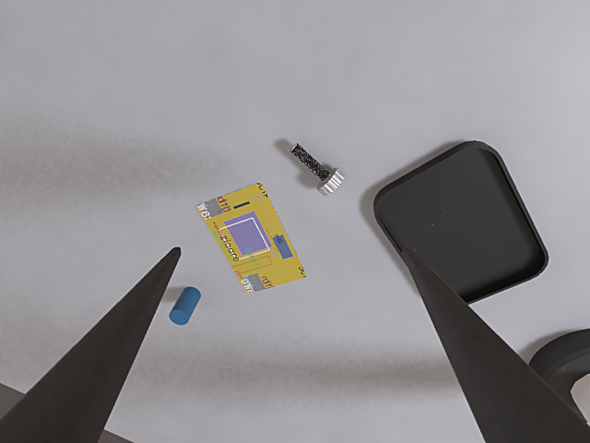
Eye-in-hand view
**Question:** What's the camera's distance to the cap at (184, 305)?
**Answer:** That's 277mm.

**Question:** how far away is the tray at (464, 221) from the camera in this shot
**Answer:** Somewhere near 240mm.

**Question:** Camera distance of the card at (253, 238)?
**Answer:** About 267mm.

**Question:** Distance of the bolt at (325, 176) relative to the tray at (464, 221)?
**Answer:** Close to 101mm.

**Question:** Which of point (491, 87) or point (82, 314) is the shorter distance from the camera?
**Answer:** It's point (491, 87).

**Question:** How far does the bolt at (325, 176) lie from the point of view of this shot?
**Answer:** Maybe 226mm.

